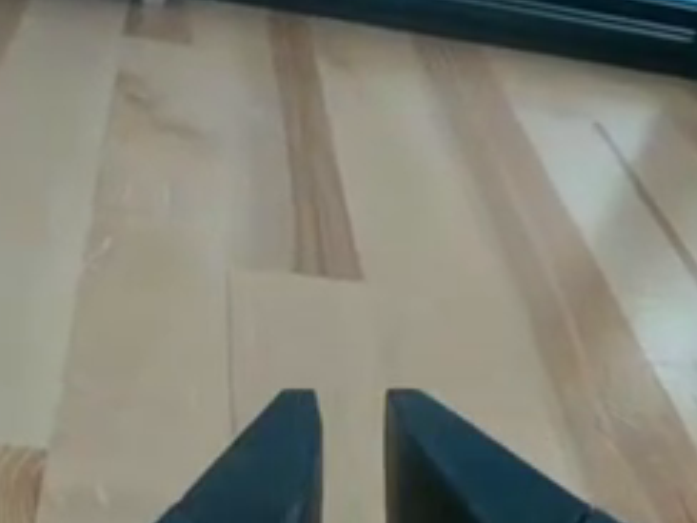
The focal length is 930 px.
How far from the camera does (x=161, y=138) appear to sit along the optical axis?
0.34m

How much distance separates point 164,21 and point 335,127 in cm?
10.7

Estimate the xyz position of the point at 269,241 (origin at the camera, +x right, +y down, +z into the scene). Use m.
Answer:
(-0.026, -0.006, 0.300)

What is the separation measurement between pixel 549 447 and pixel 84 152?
182 mm

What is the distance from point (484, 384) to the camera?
0.885 feet

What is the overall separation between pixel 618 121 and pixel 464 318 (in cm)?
19.7

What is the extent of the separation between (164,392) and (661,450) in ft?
0.46

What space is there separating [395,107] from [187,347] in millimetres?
187

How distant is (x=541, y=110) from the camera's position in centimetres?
43.4

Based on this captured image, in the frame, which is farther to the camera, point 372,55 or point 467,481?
point 372,55

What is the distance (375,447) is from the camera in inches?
9.41

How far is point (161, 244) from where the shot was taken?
0.29m

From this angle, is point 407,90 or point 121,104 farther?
point 407,90

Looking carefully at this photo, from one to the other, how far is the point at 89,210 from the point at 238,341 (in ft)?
0.24

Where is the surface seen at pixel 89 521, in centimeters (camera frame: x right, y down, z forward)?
(-5.7, 5.7, 19.9)

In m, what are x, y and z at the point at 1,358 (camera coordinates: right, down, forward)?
(-0.089, 0.025, 0.231)

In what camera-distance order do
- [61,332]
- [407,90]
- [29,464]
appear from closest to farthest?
[29,464] < [61,332] < [407,90]

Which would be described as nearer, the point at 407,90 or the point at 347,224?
the point at 347,224

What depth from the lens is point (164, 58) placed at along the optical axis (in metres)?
0.39

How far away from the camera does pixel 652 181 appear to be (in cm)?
40.2

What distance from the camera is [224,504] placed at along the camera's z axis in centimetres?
7.3

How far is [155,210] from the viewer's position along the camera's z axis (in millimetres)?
300

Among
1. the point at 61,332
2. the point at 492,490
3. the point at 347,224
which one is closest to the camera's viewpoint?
the point at 492,490
